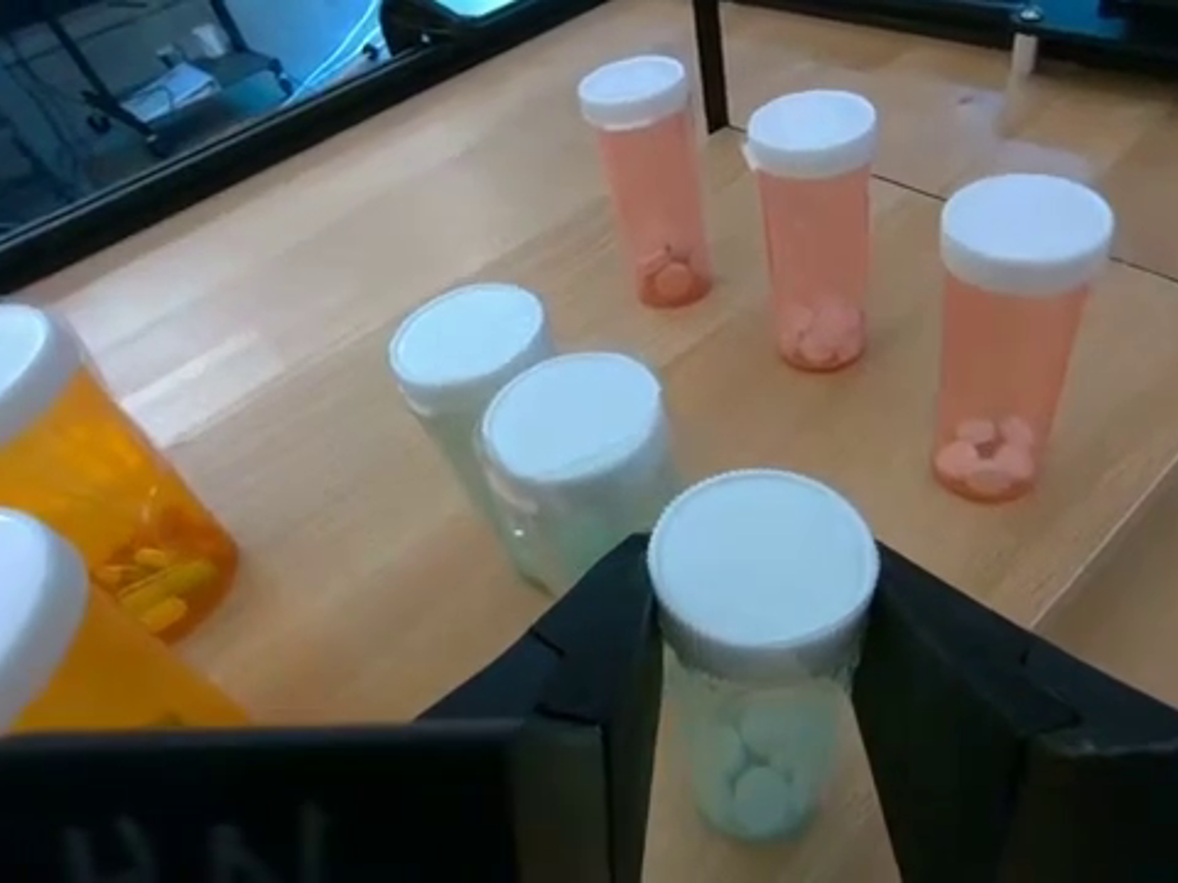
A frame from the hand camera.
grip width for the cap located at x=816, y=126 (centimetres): 2.6
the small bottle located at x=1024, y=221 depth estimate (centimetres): 12.8
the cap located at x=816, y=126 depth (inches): 6.4
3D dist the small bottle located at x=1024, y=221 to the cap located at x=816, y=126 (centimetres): 5.3
